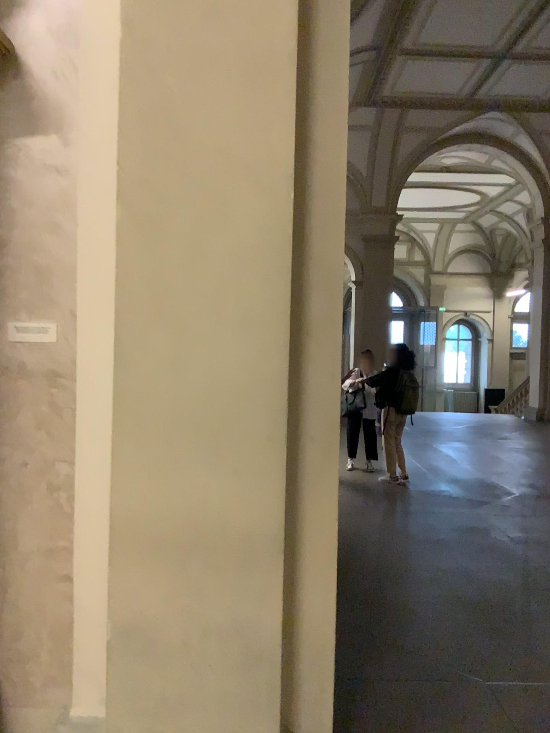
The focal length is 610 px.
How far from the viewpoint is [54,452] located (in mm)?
2252

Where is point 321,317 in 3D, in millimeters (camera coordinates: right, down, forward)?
(151, -157, 2059)

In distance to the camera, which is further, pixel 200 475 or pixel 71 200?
pixel 71 200

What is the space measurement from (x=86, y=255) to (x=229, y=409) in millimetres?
771

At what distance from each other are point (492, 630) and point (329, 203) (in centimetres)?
267

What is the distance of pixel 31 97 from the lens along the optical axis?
2215 millimetres

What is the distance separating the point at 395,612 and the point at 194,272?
103 inches

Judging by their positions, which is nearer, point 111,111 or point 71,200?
point 111,111

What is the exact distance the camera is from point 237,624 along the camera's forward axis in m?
1.91

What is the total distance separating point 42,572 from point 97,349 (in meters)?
0.88

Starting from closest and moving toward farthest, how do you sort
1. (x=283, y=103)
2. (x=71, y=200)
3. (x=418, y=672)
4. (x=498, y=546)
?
(x=283, y=103), (x=71, y=200), (x=418, y=672), (x=498, y=546)

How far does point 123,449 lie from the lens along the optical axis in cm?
185

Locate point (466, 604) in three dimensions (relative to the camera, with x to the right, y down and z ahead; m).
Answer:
(1.18, 1.48, 3.77)

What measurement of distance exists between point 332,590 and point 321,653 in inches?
8.6

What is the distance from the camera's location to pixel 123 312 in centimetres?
185

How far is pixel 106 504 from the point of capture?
207 cm

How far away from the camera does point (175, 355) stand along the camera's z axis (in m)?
1.88

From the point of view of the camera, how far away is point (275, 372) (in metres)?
1.89

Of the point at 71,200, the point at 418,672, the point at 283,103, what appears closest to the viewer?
the point at 283,103

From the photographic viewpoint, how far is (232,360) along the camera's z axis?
189 centimetres

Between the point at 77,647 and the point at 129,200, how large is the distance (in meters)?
1.54

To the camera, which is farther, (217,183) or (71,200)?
(71,200)

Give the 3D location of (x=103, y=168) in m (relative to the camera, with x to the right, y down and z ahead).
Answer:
(-0.58, -0.66, 2.05)
